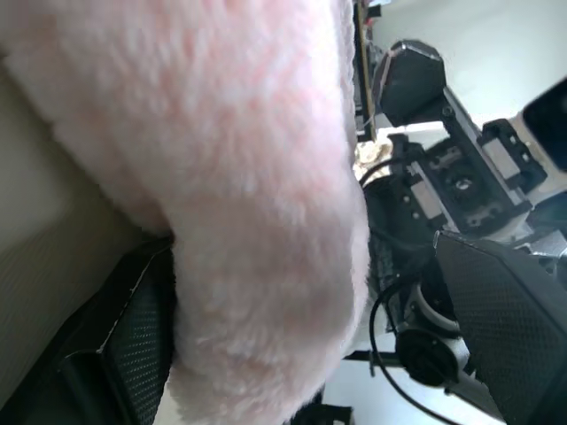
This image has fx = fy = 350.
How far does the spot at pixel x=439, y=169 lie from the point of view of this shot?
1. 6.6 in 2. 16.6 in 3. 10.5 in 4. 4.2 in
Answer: 1
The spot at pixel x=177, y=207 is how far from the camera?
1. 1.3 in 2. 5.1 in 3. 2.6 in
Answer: 3
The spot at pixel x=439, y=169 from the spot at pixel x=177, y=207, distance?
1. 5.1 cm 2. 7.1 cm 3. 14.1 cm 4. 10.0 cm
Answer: 3
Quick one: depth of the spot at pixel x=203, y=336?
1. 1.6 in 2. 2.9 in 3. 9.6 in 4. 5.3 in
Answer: 2
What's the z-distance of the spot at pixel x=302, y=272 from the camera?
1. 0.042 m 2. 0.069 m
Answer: 2
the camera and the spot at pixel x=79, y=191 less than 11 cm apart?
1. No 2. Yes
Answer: 2
